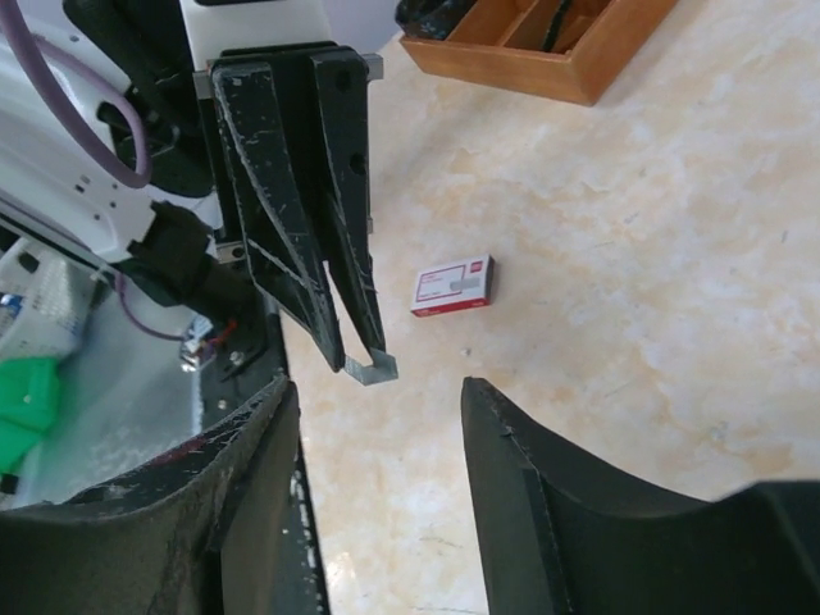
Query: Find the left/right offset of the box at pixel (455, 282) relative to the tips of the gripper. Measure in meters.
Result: 0.049 to the right
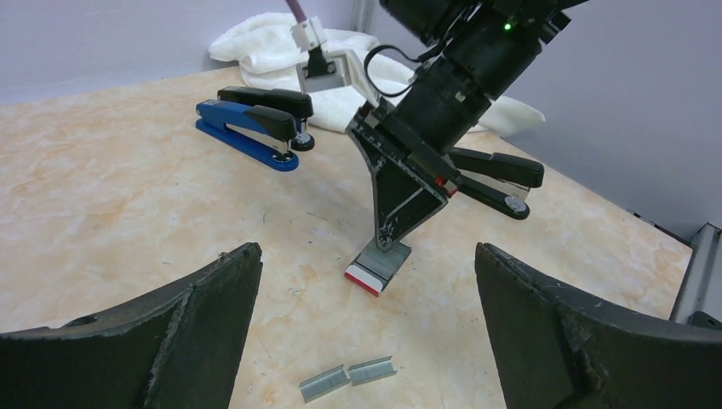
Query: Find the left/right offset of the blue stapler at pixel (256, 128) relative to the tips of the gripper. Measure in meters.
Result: 0.133 to the left
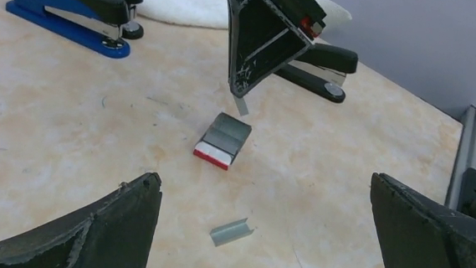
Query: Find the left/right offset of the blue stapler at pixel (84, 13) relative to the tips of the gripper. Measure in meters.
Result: 0.206 to the left
